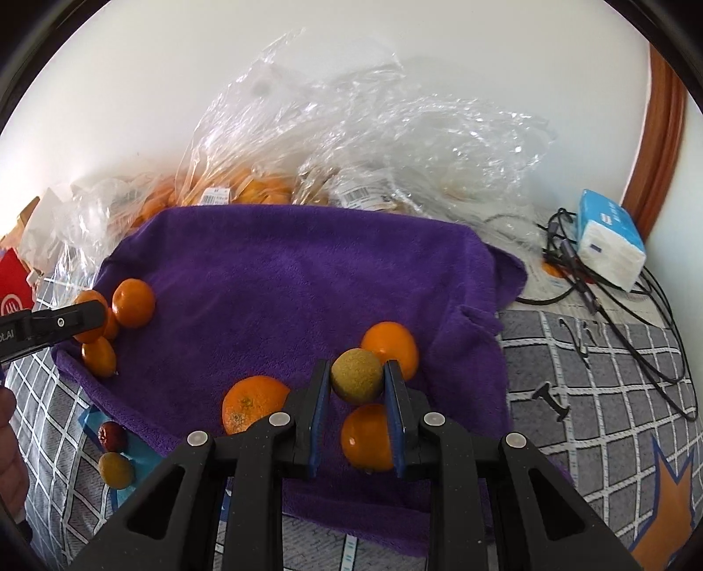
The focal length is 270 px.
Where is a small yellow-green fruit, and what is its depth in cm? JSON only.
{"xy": [357, 381], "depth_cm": 10.7}
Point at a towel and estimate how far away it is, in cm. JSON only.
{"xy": [307, 263], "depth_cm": 21.8}
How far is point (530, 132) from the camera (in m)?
0.194
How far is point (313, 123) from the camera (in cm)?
26.1
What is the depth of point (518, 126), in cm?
17.2
